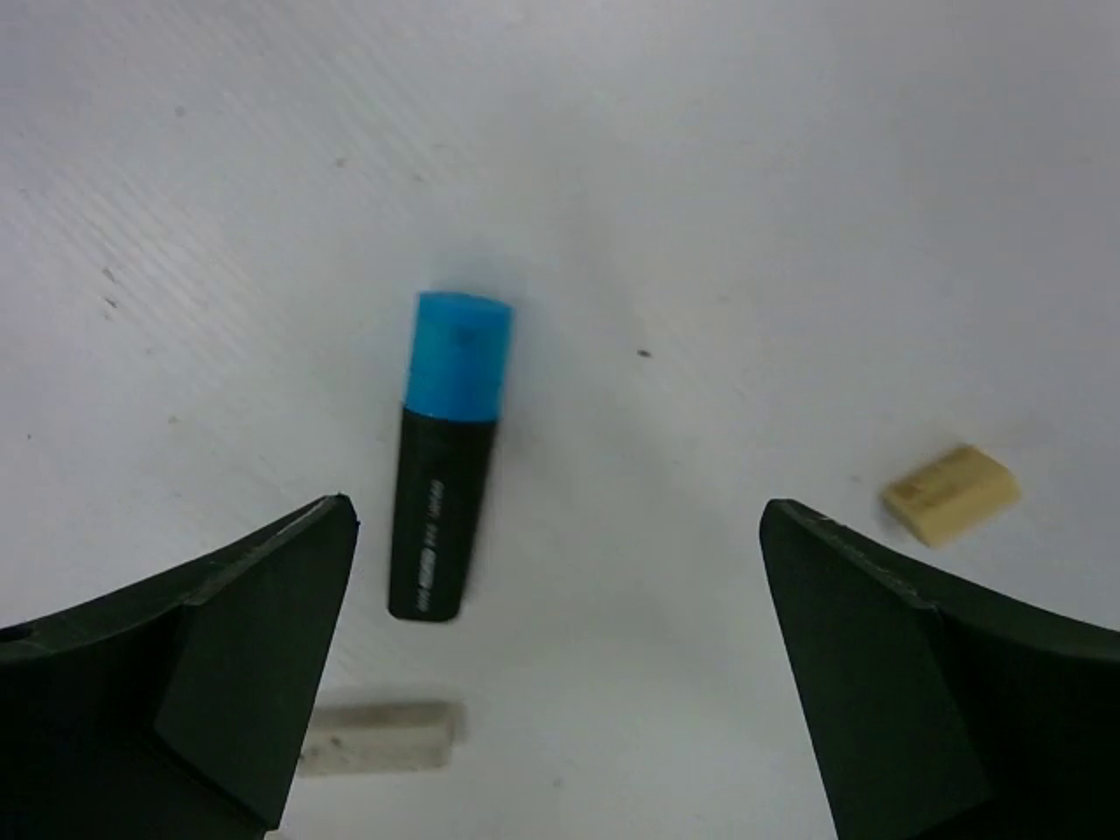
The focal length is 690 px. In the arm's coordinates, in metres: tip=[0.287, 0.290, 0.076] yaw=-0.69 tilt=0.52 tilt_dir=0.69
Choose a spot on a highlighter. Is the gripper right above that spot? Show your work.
Highlighter: at (447, 459)
Where the gripper would land: (533, 417)
Gap right in the picture ≈ -0.026 m
Gap up in the picture ≈ -0.007 m
Picture right, in the arm's axes = (cos(yaw), sin(yaw)) = (cos(-0.69), sin(-0.69)) = (0.771, -0.637)
Picture up, in the arm's axes = (-sin(yaw), cos(yaw)) = (0.637, 0.771)
Move = gap right * picture right + gap up * picture up = -0.026 * (0.771, -0.637) + (-0.007) * (0.637, 0.771) = (-0.025, 0.011) m
Target = tip + move = (0.287, 0.290) + (-0.025, 0.011) = (0.262, 0.301) m
Distance to move = sqrt((-0.025)^2 + 0.011^2) = 0.027 m
Lined up (within 0.02 m)? 0.027 >= 0.02, so no
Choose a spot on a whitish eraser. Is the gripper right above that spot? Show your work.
Whitish eraser: at (377, 737)
Where the gripper would land: (533, 417)
Gap right in the picture ≈ -0.057 m
Gap up in the picture ≈ -0.113 m
Picture right, in the arm's axes = (cos(yaw), sin(yaw)) = (cos(-0.69), sin(-0.69)) = (0.771, -0.637)
Picture up, in the arm's axes = (-sin(yaw), cos(yaw)) = (0.637, 0.771)
Move = gap right * picture right + gap up * picture up = -0.057 * (0.771, -0.637) + (-0.113) * (0.637, 0.771) = (-0.116, -0.051) m
Target = tip + move = (0.287, 0.290) + (-0.116, -0.051) = (0.171, 0.239) m
Distance to move = sqrt((-0.116)^2 + (-0.051)^2) = 0.127 m
Lined up (within 0.02 m)? 0.127 >= 0.02, so no
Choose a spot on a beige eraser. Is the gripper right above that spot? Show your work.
Beige eraser: at (949, 492)
Where the gripper would land: (533, 417)
Gap right in the picture ≈ 0.128 m
Gap up in the picture ≈ -0.026 m
Picture right, in the arm's axes = (cos(yaw), sin(yaw)) = (cos(-0.69), sin(-0.69)) = (0.771, -0.637)
Picture up, in the arm's axes = (-sin(yaw), cos(yaw)) = (0.637, 0.771)
Move = gap right * picture right + gap up * picture up = 0.128 * (0.771, -0.637) + (-0.026) * (0.637, 0.771) = (0.082, -0.102) m
Target = tip + move = (0.287, 0.290) + (0.082, -0.102) = (0.369, 0.188) m
Distance to move = sqrt(0.082^2 + (-0.102)^2) = 0.131 m
Lined up (within 0.02 m)? 0.131 >= 0.02, so no
